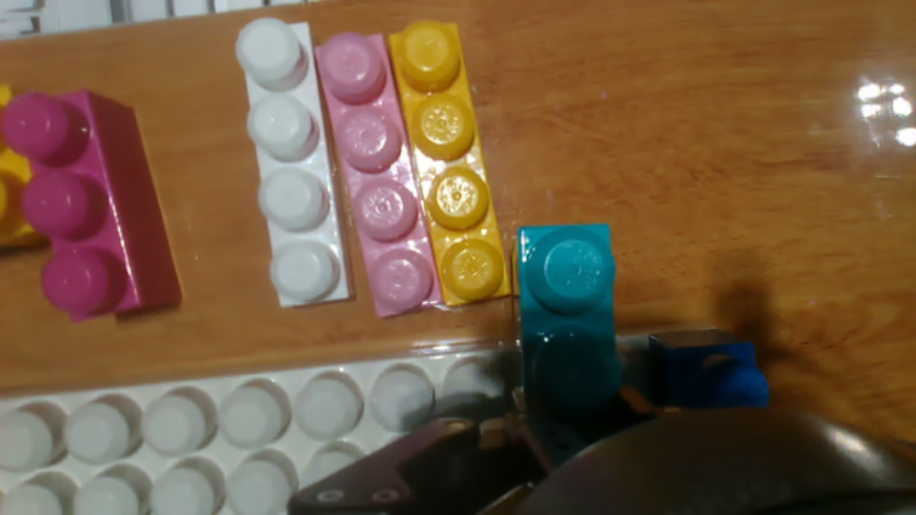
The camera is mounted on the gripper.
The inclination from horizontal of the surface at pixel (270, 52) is 4 degrees.
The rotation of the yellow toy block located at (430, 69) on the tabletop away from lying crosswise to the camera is 78 degrees.
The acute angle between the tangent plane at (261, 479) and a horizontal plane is 3 degrees.
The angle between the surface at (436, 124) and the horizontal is 6 degrees.
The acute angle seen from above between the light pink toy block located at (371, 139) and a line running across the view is 77 degrees.
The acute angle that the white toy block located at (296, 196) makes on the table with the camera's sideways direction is 82 degrees.
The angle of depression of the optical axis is 89 degrees.
